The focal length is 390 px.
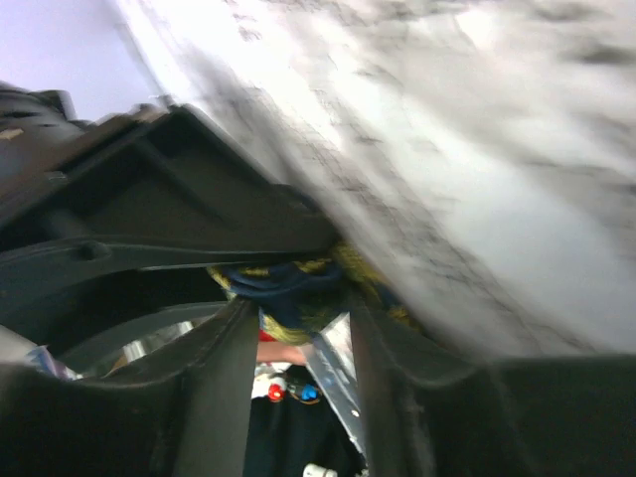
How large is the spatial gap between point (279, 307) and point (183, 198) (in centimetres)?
5.3

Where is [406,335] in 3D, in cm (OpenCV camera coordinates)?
(2.1, 2.3, 9.3)

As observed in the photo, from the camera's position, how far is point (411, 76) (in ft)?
0.208

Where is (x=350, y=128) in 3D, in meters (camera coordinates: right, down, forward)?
(0.007, -0.027, 0.094)

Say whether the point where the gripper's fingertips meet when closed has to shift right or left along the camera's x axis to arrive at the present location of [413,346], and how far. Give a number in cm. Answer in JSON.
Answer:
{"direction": "right", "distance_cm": 2.6}

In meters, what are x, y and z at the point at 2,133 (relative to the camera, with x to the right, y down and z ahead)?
(-0.133, -0.045, 0.161)

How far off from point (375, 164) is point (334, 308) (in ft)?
0.212

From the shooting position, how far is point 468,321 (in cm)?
9.0

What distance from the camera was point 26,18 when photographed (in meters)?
0.589

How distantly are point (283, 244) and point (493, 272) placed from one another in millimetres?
75

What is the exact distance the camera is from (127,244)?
125mm

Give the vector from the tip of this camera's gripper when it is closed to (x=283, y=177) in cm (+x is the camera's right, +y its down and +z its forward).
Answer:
(-1.1, -4.9, 3.2)

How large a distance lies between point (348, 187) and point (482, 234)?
0.176 feet

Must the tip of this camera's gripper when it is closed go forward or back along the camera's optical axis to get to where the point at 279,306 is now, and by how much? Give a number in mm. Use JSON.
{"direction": "back", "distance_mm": 19}

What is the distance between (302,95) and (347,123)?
23mm

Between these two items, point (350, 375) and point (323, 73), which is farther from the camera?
point (350, 375)

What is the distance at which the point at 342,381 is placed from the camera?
1.349 feet

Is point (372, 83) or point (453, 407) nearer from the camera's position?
point (453, 407)

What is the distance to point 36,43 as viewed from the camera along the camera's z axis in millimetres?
617

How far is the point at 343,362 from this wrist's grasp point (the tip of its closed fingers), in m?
0.220

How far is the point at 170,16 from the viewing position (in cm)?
23.6

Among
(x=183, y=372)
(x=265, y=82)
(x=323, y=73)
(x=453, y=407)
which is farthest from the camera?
(x=265, y=82)

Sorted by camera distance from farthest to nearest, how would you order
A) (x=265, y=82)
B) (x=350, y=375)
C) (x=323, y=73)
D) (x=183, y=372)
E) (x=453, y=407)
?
1. (x=350, y=375)
2. (x=265, y=82)
3. (x=323, y=73)
4. (x=183, y=372)
5. (x=453, y=407)

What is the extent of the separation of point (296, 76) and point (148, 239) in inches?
2.76

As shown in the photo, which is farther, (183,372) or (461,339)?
(461,339)

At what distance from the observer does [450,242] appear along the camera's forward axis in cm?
8.0

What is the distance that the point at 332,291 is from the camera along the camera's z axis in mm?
137
